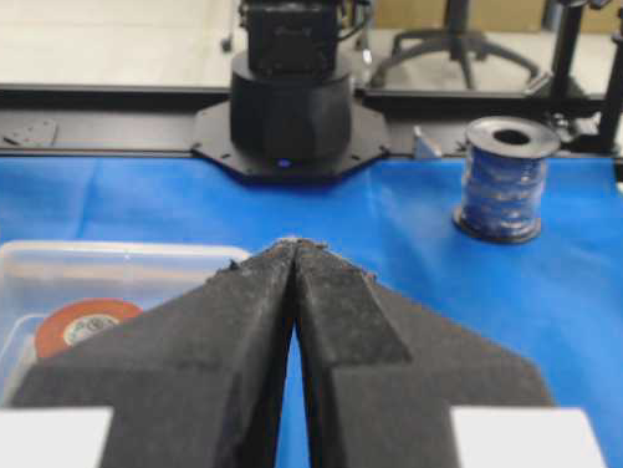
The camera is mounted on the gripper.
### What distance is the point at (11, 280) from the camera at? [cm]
53.9 cm.

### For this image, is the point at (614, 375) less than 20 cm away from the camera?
yes

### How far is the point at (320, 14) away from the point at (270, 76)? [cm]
Estimated: 7.5 cm.

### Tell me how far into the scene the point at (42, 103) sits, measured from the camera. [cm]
About 89.6 cm from the camera.

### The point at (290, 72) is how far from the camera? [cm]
Close to 71.1 cm.

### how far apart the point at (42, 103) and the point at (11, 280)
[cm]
~41.2 cm

